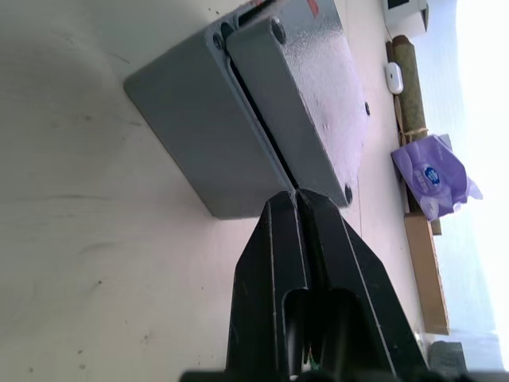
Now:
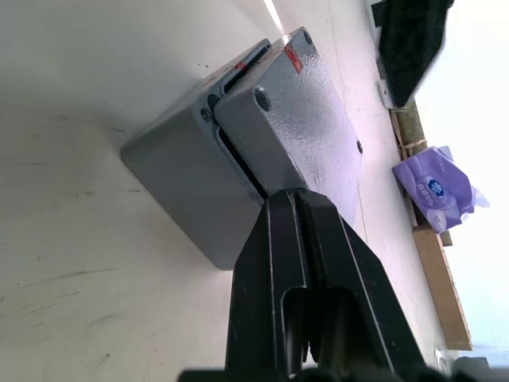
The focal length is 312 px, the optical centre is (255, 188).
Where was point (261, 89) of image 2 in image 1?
[277, 21]
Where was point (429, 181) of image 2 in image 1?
[426, 168]
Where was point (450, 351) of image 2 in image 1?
[428, 334]
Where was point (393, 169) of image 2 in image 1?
[391, 154]
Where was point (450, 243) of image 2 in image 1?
[439, 233]
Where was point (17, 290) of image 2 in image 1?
[10, 201]
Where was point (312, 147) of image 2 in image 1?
[321, 96]
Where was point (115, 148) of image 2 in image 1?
[119, 78]
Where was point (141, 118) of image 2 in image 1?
[147, 52]
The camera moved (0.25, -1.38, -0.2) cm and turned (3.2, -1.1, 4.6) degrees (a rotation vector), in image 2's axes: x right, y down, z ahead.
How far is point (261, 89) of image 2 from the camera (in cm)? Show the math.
In image 1: (277, 21)
Lens distortion: small
Without the rotation = (277, 21) rotated by (-3.2, 1.1, -4.6) degrees = (270, 41)
Parallax in y = 41 - 89 = -48 px
Pixels from centre = 41 - 188 = -147 px
Depth = (focal length * move down - pixels from centre * move ahead) / parallax = (312 * (-1.38) - (-147) * (-0.2)) / (-48) = (-430.56 - 29.4) / (-48) = -459.96 / (-48) = 9.6 cm
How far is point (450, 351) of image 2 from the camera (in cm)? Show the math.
In image 1: (428, 334)
Lens distortion: small
Without the rotation = (428, 334) rotated by (-3.2, 1.1, -4.6) degrees = (453, 342)
Parallax in y = 342 - 351 = -9 px, too small to triangulate
Depth by eye: about 47.1 cm
